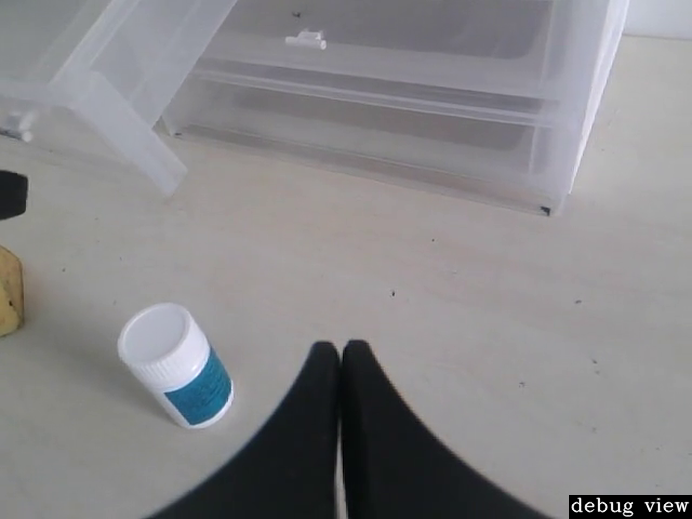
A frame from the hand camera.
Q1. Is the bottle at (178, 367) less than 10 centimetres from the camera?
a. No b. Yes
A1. a.

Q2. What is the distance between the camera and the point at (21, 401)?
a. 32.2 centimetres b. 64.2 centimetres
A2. a.

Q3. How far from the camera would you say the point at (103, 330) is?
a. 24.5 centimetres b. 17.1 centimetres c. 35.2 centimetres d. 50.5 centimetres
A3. c.

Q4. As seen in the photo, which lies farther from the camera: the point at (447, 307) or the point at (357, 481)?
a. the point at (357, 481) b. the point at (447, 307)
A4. b.

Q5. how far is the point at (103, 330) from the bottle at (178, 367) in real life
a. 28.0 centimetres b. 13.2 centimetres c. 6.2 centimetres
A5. b.

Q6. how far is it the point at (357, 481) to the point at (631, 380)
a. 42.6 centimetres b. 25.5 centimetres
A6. b.

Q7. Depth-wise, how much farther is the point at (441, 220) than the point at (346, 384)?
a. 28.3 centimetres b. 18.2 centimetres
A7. a.

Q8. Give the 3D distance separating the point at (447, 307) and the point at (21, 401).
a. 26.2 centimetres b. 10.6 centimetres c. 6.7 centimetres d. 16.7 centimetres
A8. a.

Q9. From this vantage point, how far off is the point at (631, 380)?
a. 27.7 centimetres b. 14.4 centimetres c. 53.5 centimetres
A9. a.

